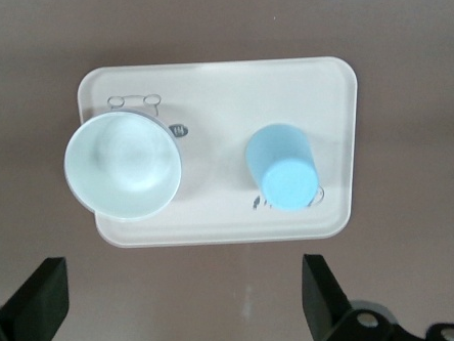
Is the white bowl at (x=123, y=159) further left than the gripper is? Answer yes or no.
Yes.

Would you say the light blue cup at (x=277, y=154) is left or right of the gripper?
Right.

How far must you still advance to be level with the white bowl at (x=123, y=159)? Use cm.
28.1 centimeters.

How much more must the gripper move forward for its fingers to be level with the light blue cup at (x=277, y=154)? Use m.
0.228 meters.

